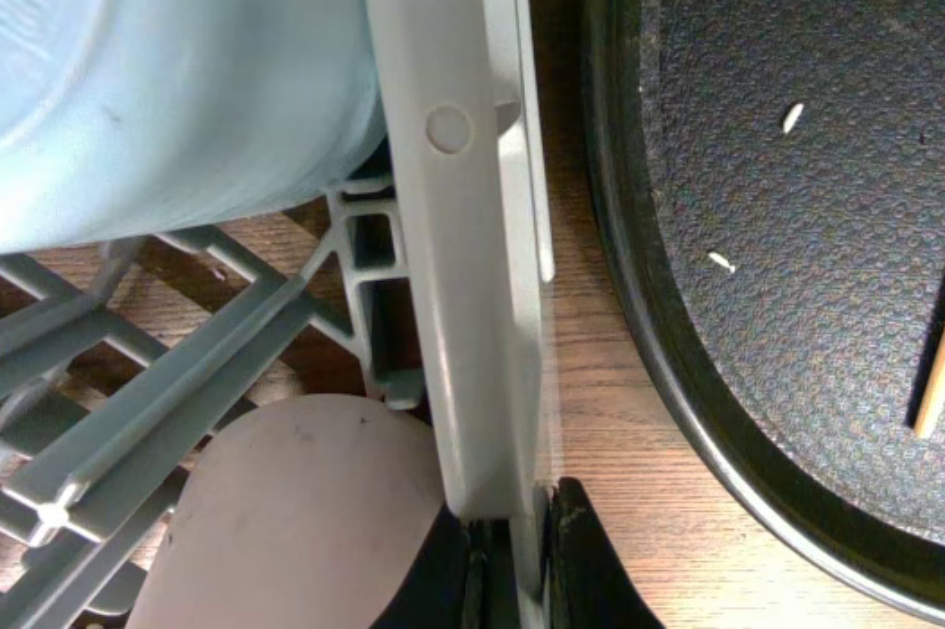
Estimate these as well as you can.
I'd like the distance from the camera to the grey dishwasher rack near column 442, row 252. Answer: Estimated at 0.058 meters.
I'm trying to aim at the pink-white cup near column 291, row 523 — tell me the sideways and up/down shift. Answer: Roughly 0.049 meters left and 0.023 meters down.
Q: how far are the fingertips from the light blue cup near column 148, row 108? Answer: About 0.075 meters from the light blue cup near column 148, row 108.
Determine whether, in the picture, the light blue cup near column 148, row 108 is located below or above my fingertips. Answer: In the picture, the light blue cup near column 148, row 108 is above the fingertips.
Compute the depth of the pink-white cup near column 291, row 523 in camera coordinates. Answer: Estimated at 0.123 meters.
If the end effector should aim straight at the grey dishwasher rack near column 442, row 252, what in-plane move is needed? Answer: Shift 0.007 meters left and 0.051 meters up.
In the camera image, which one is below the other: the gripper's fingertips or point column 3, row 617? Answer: In the camera image, point column 3, row 617 is below the gripper's fingertips.
